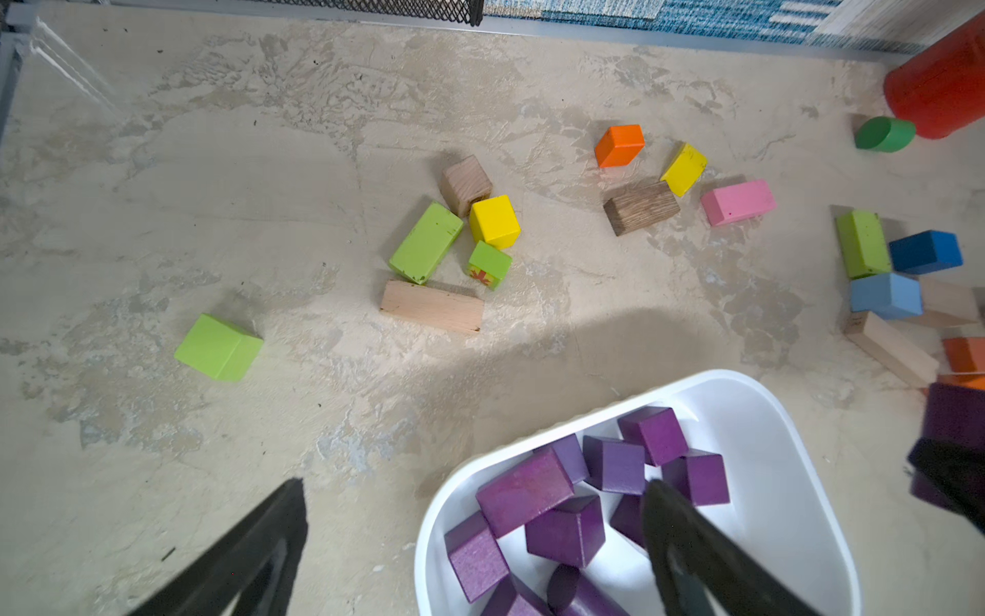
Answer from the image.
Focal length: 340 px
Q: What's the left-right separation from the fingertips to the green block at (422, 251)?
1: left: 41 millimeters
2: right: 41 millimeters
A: 1
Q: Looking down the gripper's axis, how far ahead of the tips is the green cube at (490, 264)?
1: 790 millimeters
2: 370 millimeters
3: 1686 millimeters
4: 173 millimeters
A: 4
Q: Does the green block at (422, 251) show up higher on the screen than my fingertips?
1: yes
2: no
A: 1
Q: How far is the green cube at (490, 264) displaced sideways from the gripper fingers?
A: Right: 11 millimeters.
